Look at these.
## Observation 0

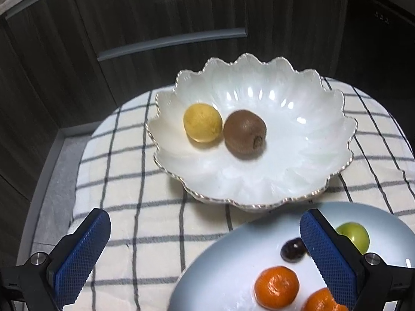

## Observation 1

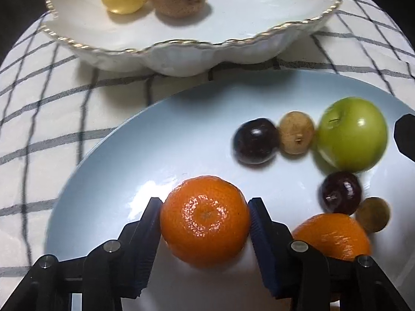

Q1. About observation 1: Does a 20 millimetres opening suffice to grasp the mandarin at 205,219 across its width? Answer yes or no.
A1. no

